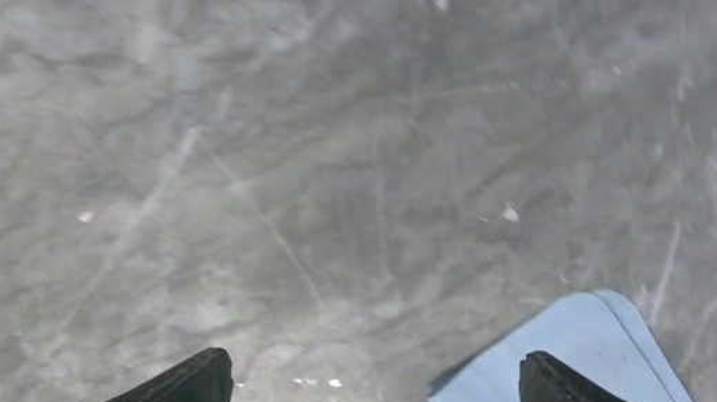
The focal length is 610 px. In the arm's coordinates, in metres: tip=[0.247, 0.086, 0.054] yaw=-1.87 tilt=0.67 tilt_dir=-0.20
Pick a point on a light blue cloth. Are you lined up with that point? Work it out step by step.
Light blue cloth: at (589, 330)
Where the gripper would land, going straight down: (392, 315)
Gap right in the picture: about 0.063 m
Gap up in the picture: about -0.005 m
Picture right, in the arm's axes = (cos(yaw), sin(yaw)) = (cos(-1.87), sin(-1.87)) = (-0.295, -0.956)
Picture up, in the arm's axes = (-sin(yaw), cos(yaw)) = (0.956, -0.295)
Move = gap right * picture right + gap up * picture up = 0.063 * (-0.295, -0.956) + (-0.005) * (0.956, -0.295) = (-0.023, -0.059) m
New position = tip + move = (0.247, 0.086) + (-0.023, -0.059) = (0.224, 0.027) m
Length of the move = sqrt((-0.023)^2 + (-0.059)^2) = 0.063 m
Lined up (within 0.02 m)? 0.063 >= 0.02, so no
